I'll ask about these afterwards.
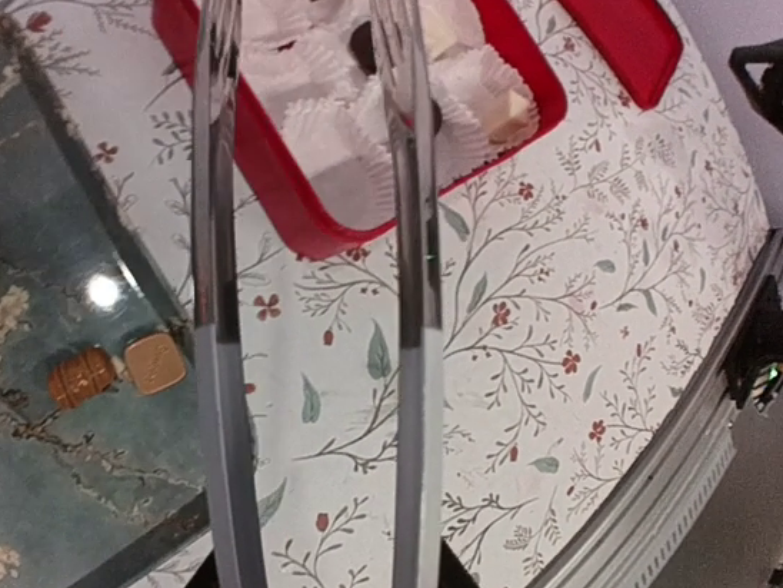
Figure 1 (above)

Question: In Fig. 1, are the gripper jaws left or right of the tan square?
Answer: right

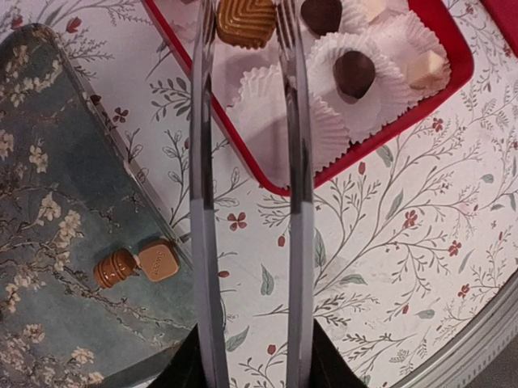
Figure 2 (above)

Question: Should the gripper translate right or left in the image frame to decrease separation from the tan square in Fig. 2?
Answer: left

